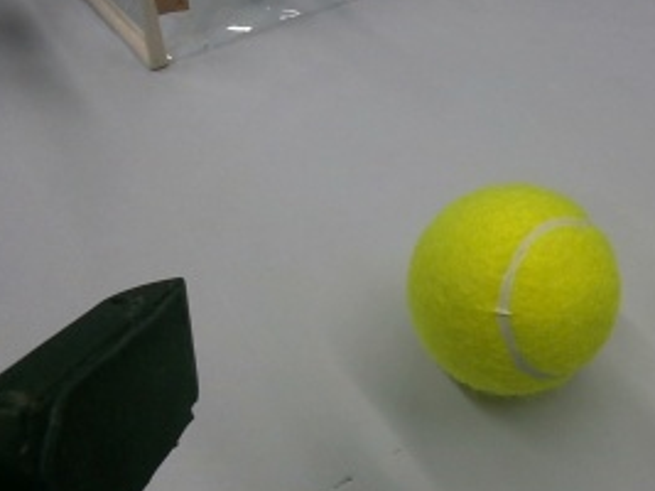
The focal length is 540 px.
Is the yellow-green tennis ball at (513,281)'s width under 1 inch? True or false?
False.
